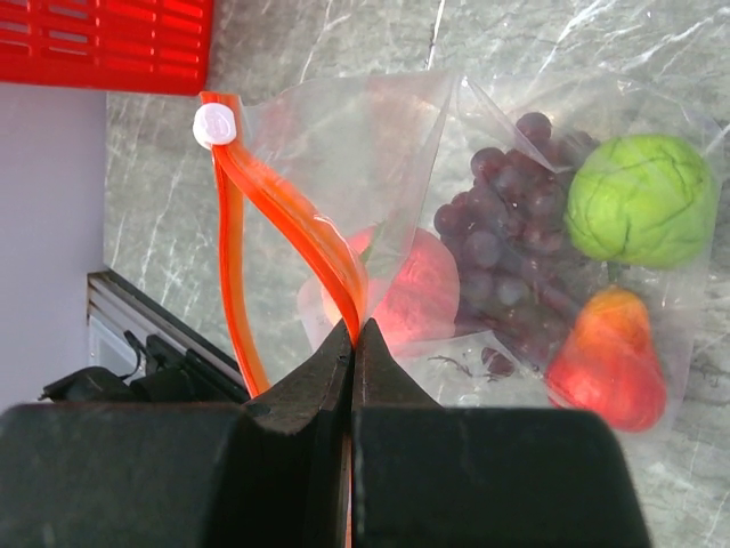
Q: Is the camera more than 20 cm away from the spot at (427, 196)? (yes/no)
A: Yes.
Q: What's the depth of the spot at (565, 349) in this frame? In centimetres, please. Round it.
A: 28
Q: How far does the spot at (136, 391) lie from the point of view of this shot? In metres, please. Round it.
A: 0.51
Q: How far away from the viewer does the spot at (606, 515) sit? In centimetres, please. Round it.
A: 3
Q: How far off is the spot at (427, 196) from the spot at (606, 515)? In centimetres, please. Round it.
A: 32
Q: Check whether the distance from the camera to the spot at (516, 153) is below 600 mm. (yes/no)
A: Yes.
